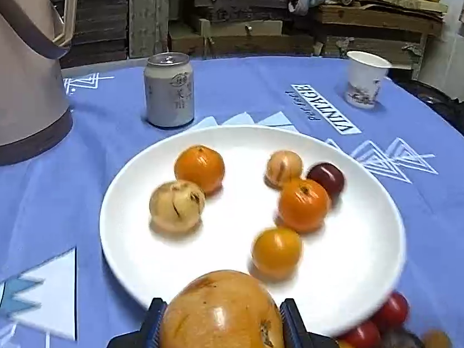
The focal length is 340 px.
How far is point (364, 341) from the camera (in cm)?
20.8
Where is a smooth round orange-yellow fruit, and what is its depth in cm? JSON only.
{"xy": [221, 338], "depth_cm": 8.9}
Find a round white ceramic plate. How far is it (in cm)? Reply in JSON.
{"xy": [363, 198], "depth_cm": 31.8}
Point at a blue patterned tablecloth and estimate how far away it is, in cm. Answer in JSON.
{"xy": [0, 220], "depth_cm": 30.7}
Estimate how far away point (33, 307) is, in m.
0.239
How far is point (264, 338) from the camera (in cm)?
9.4
